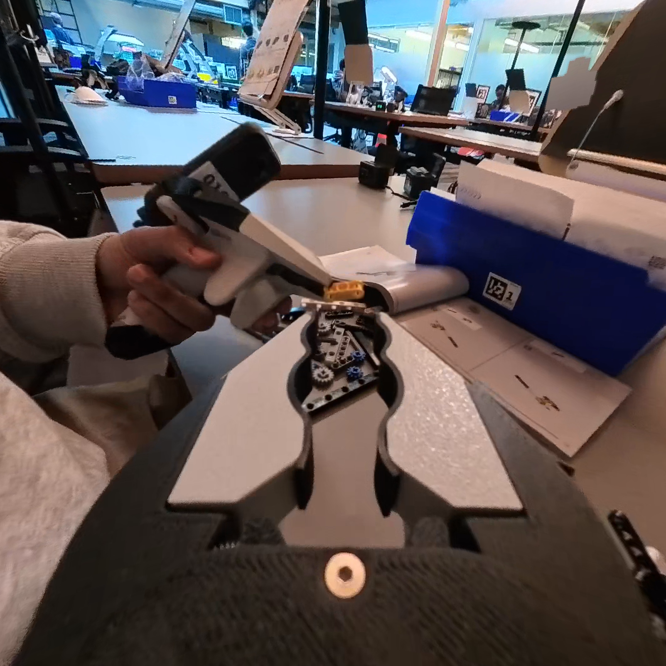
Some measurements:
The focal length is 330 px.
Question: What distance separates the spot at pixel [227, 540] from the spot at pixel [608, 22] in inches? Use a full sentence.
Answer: The spot at pixel [608, 22] lies at a distance from the spot at pixel [227, 540] of about 291.5 inches.

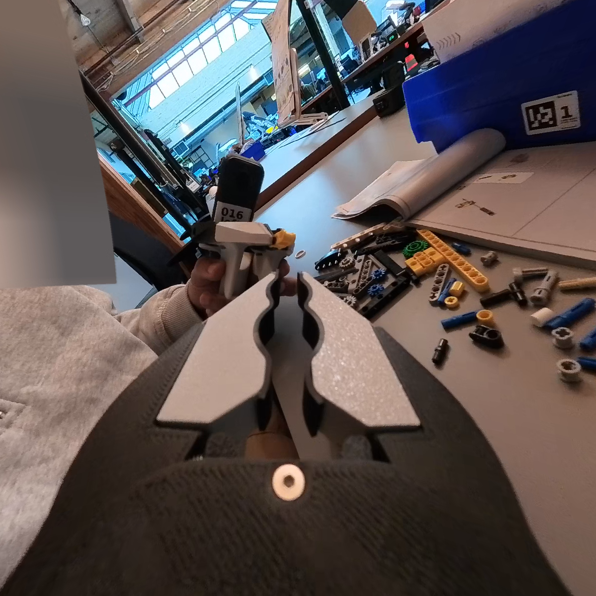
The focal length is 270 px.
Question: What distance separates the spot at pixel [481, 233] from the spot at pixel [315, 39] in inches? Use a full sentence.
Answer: The spot at pixel [315, 39] lies at a distance from the spot at pixel [481, 233] of about 68.6 inches.

